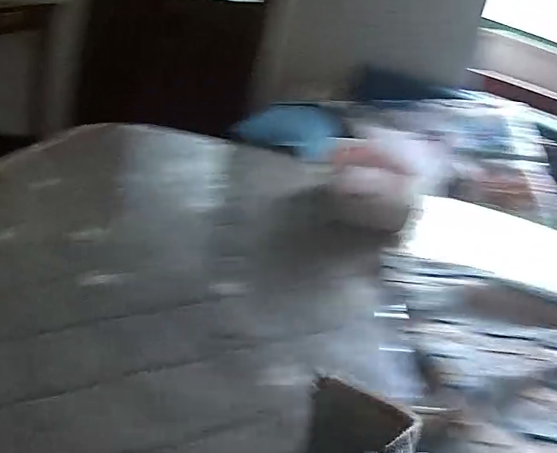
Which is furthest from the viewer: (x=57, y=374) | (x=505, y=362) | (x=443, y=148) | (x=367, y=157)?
(x=443, y=148)

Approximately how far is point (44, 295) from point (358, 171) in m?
0.308

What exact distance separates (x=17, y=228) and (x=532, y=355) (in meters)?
0.391

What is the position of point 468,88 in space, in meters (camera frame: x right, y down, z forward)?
(0.680, -0.532, 1.991)

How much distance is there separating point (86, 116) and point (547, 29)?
219.5cm

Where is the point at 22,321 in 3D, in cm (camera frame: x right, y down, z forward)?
(-15.0, 4.8, 30.1)

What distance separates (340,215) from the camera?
20.64 inches

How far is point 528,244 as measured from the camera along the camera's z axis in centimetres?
58.9

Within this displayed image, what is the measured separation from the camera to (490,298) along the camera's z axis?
417 mm

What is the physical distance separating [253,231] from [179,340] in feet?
0.574

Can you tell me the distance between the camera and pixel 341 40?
6.622ft

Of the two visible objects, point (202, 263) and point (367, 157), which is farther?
point (367, 157)

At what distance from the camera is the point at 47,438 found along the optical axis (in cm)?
22.5

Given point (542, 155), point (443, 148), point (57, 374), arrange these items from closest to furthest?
point (57, 374), point (443, 148), point (542, 155)

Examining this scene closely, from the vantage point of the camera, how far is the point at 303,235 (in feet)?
1.576

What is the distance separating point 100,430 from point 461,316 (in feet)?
0.866

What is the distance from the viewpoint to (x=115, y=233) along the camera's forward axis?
16.81 inches

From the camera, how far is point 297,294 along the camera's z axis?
1.256 ft

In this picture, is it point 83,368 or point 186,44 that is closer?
point 83,368

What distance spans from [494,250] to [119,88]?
2.167 meters

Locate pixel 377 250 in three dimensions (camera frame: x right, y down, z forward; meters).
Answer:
(0.084, 0.020, 0.483)

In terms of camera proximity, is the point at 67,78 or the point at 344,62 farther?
the point at 67,78

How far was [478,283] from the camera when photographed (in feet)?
1.412
